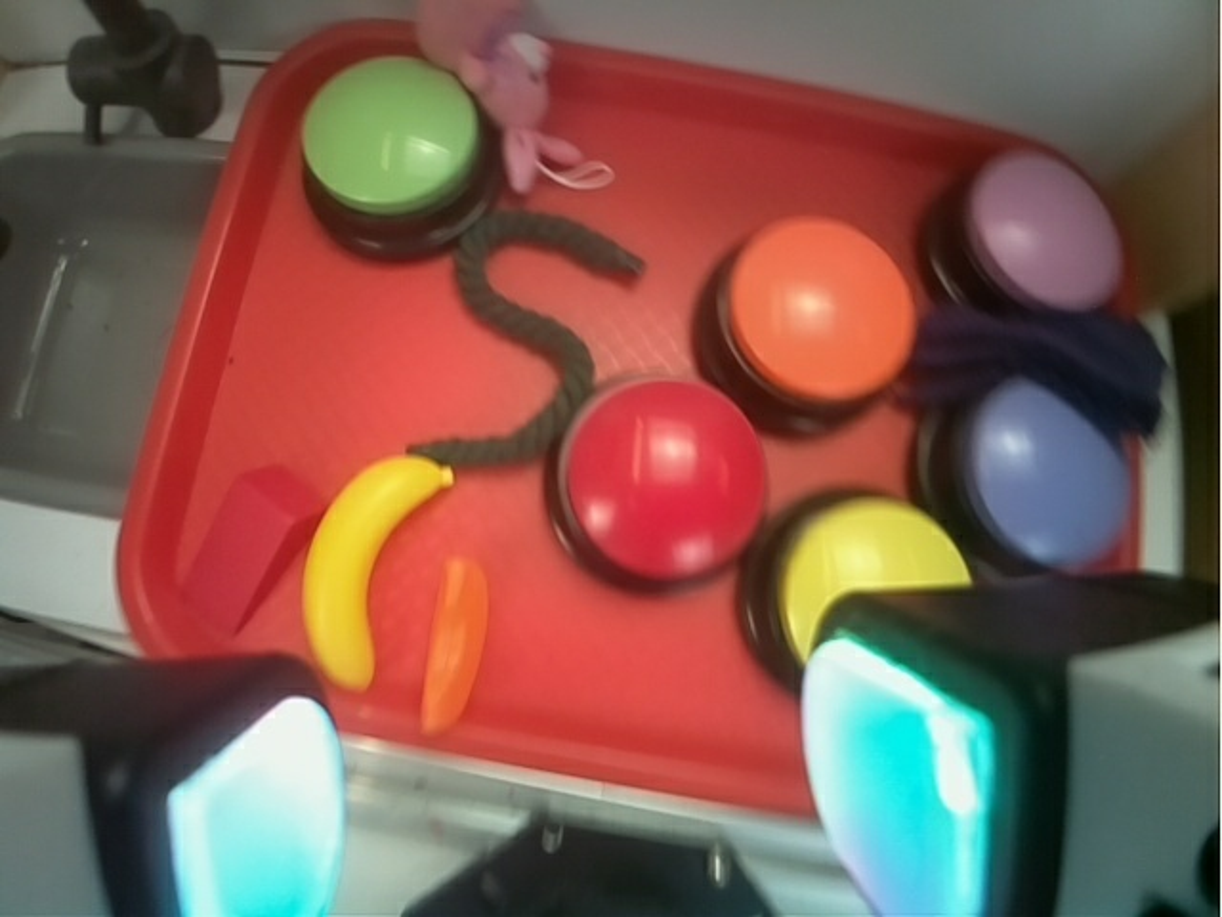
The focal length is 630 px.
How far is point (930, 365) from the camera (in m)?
0.250
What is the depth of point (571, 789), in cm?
23.0
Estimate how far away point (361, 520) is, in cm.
23.1
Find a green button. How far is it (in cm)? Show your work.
Position in the image: (392, 125)
Endpoints: (302, 135), (478, 135)
Apparent span = 478 - 302 = 176 px
True span ~ 7.1 cm
Depth = focal length * true span / apparent span = 630 * 7.1 / 176 = 25.4 cm
